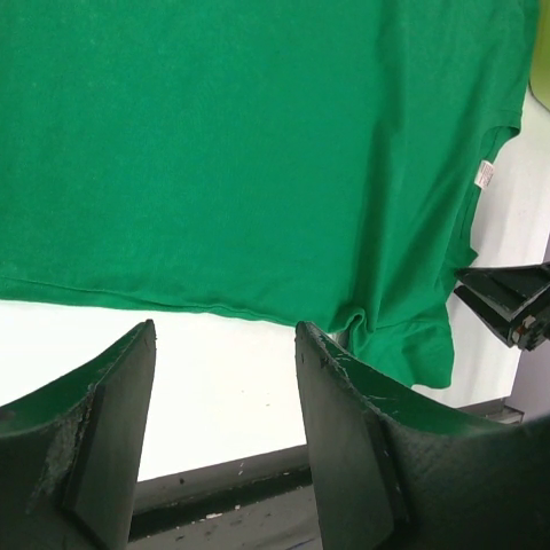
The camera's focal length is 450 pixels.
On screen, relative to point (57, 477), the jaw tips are higher.
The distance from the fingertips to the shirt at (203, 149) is 16.4 centimeters.
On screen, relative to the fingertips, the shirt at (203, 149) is higher.
